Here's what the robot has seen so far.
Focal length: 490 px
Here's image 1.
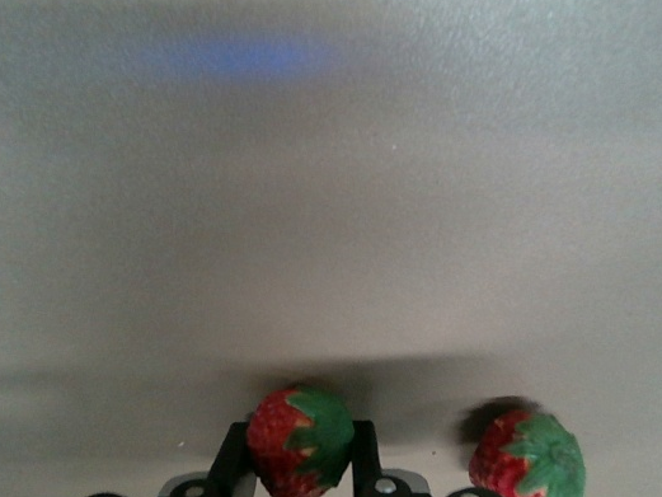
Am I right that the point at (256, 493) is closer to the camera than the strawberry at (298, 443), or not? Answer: no
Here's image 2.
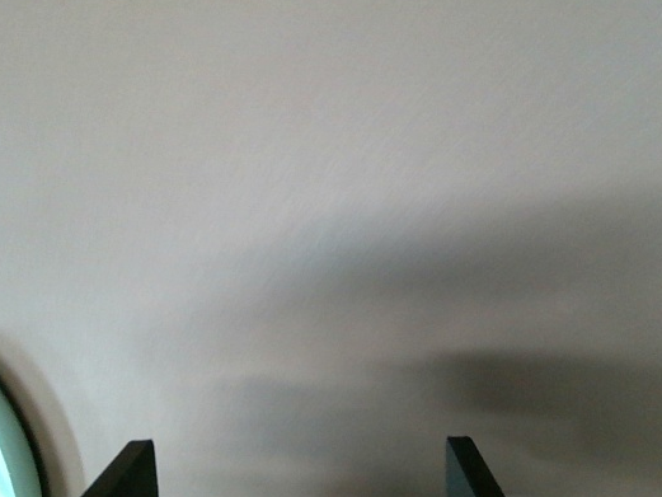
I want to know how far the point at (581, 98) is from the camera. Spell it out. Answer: fourteen centimetres
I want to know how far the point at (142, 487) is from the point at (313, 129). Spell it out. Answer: thirteen centimetres
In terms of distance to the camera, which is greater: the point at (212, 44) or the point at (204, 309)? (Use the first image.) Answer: the point at (204, 309)
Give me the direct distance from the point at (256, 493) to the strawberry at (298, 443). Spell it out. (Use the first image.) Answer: five centimetres
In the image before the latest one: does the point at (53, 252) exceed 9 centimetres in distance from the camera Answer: yes
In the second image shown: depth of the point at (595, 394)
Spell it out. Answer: fifteen centimetres
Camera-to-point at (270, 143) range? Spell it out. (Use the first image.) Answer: twelve centimetres
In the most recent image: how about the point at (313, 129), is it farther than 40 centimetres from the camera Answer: no
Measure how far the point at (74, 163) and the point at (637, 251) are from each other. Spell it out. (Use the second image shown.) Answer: twenty-seven centimetres
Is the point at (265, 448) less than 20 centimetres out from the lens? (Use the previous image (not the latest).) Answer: yes
